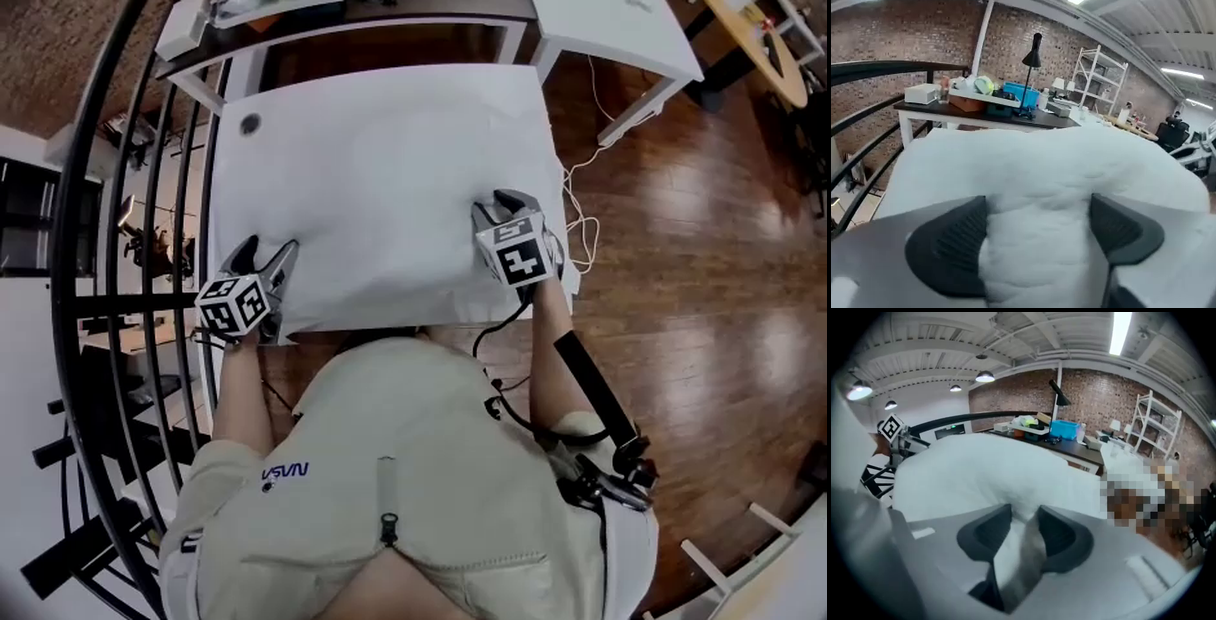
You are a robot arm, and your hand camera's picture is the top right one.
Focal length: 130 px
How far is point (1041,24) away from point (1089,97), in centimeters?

212.5 cm.

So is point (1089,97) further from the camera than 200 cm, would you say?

Yep.

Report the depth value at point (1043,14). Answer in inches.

72.4 in.

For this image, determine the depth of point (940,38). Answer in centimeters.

185.1 cm.

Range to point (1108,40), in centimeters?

221.7 cm.

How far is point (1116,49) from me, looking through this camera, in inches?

92.7 in.

